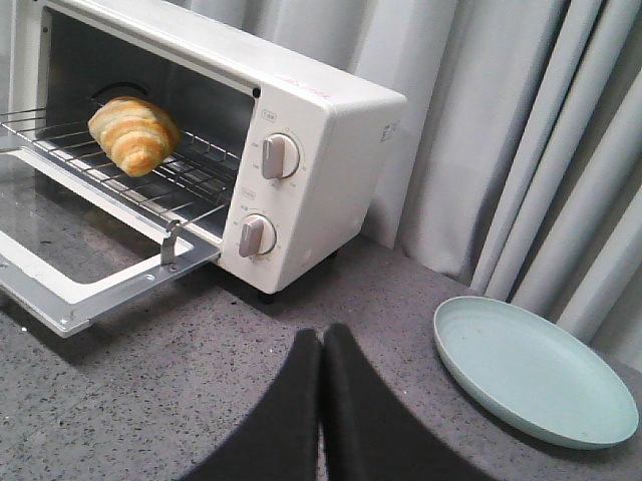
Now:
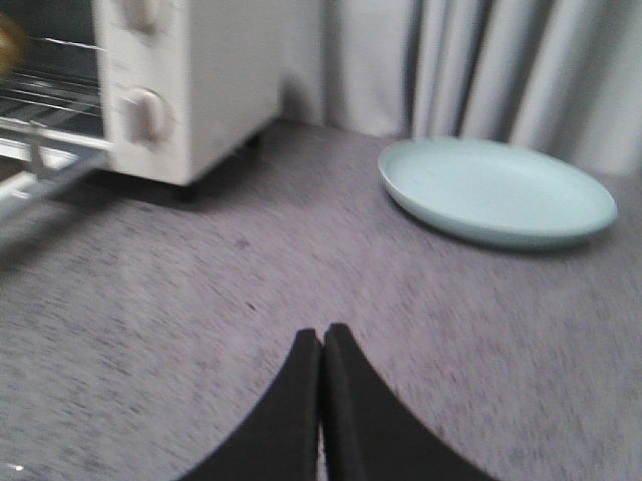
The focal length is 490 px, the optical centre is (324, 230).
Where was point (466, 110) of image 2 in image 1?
[526, 274]
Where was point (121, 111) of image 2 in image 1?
[240, 227]
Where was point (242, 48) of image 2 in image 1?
[346, 192]
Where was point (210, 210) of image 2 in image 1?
[282, 317]
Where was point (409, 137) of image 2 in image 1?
[469, 282]
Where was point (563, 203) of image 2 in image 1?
[591, 399]
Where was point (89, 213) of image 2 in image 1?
[189, 295]
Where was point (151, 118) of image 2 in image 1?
[262, 241]
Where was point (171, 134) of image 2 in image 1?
[272, 255]
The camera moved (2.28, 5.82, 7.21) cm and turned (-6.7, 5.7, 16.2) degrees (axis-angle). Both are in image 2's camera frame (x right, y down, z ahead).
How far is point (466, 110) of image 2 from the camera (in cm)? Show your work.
In image 1: (526, 274)
Lens distortion: small
With the camera's turn undone = (526, 274) rotated by (6.7, -5.7, -16.2) degrees = (468, 167)
Disparity in y = 167 - 110 = 57 px
Pixels from centre = 167 - 230 = -63 px
Depth = (focal length * move down - pixels from centre * move ahead) / disparity = (490 * 5.82 - (-63) * 7.21) / 57 = (2851.8 - (-454.23)) / 57 = 3306.03 / 57 = 58.0 cm
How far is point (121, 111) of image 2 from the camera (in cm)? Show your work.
In image 1: (240, 227)
Lens distortion: small
With the camera's turn undone = (240, 227) rotated by (6.7, -5.7, -16.2) degrees = (183, 201)
Disparity in y = 201 - 111 = 90 px
Pixels from centre = 201 - 230 = -29 px
Depth = (focal length * move down - pixels from centre * move ahead) / disparity = (490 * 5.82 - (-29) * 7.21) / 90 = (2851.8 - (-209.09)) / 90 = 3060.89 / 90 = 34.0 cm
